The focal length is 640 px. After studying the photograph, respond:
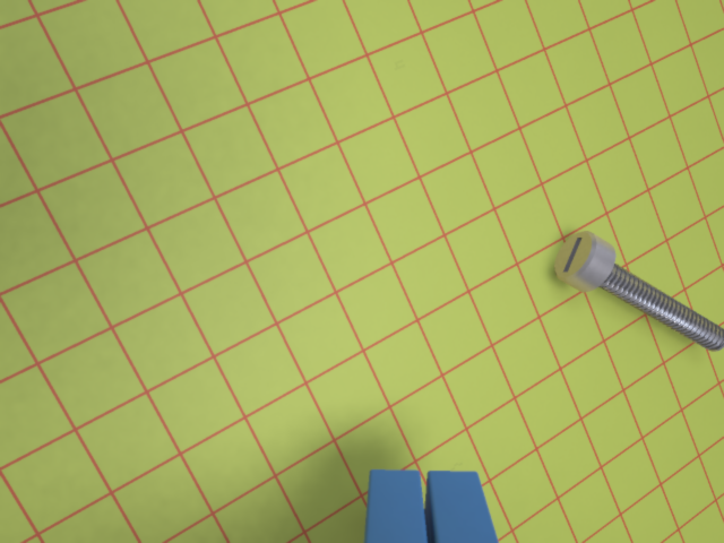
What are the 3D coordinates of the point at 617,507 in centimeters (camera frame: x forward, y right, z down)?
(14.2, 5.7, 5.2)

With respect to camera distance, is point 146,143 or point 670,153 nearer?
point 146,143

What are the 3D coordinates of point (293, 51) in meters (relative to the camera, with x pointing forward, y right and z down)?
(0.115, -0.012, -0.040)

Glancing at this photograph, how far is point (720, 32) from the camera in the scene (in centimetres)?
14.7

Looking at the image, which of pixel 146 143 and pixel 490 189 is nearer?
pixel 146 143

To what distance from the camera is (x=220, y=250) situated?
112mm

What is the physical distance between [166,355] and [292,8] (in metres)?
0.07

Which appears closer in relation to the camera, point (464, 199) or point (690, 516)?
point (464, 199)

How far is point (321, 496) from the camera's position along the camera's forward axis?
119 mm

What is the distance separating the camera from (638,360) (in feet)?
0.47

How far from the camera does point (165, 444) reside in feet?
0.36

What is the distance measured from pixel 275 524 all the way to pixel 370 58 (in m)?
0.09

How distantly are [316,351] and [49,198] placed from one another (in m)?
0.05

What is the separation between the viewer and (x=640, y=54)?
0.14m

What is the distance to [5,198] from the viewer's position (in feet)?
0.33

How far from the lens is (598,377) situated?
13.9cm

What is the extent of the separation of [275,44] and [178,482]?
79mm
